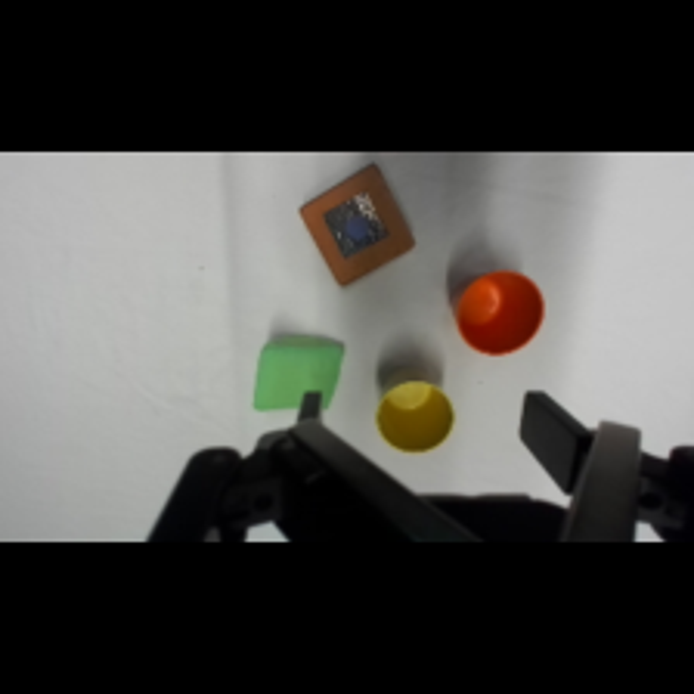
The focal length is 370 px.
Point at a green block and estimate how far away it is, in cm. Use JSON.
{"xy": [286, 367], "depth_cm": 42.2}
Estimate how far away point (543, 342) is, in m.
0.439
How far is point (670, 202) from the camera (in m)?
0.393
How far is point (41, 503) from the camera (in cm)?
53.8
